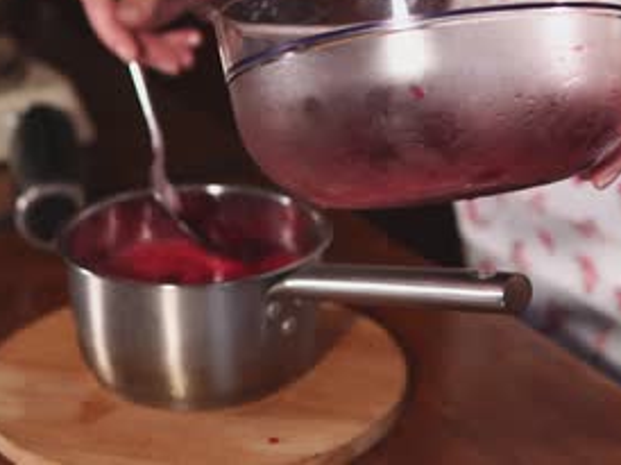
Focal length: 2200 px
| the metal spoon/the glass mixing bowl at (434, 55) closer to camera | The glass mixing bowl. |
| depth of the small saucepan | 1.22 meters. |
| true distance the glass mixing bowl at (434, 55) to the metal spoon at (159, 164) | 0.32 meters. |
